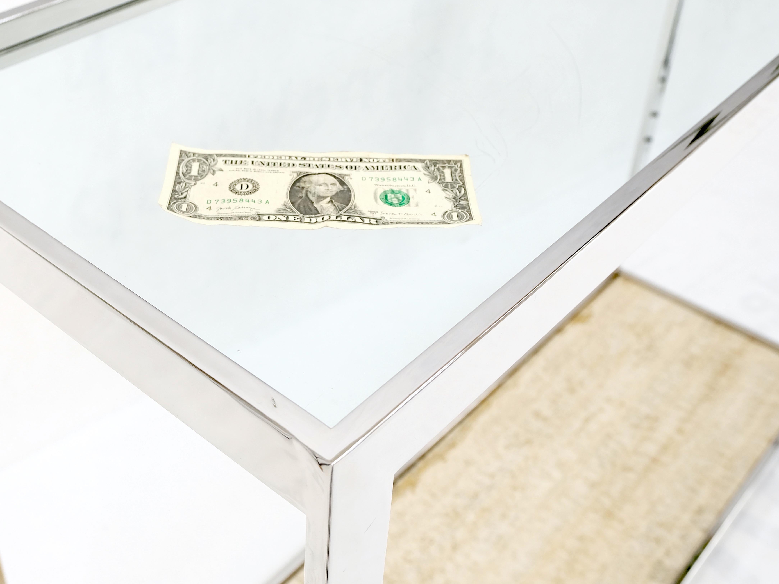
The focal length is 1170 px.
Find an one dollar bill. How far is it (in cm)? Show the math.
Pixel: (319, 188)
Edge pixels: (165, 184), (473, 192)
Size in the image = sqrt((473 - 165)^2 + (192 - 184)^2) = 308 px
Actual size: about 15.4 cm
Depth = focal length * actual size / size in the image = 1170 * 15.4 / 308 = 58.5 cm
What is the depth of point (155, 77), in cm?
68.9
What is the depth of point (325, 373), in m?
0.488
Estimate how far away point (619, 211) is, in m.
0.559
